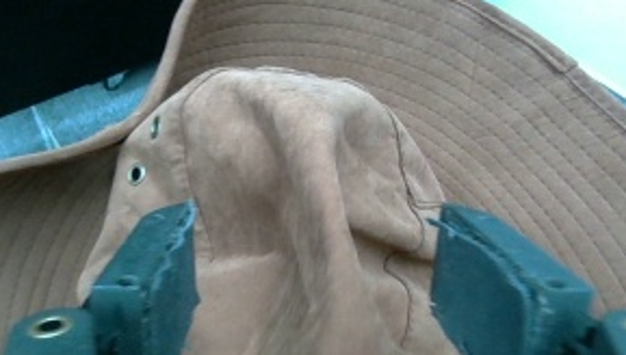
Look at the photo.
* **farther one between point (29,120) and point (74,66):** point (29,120)
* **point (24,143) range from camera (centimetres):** 139
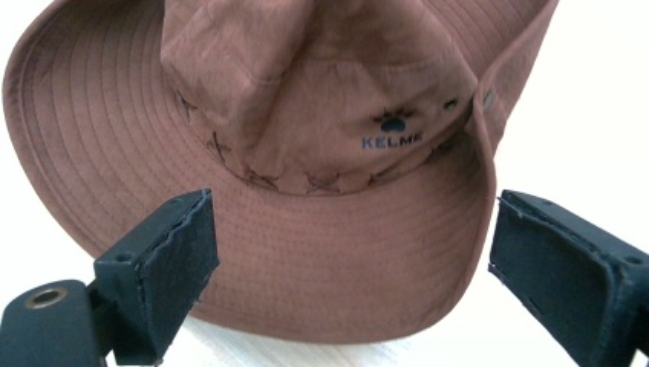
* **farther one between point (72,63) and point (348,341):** point (72,63)
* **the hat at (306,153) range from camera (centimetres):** 19
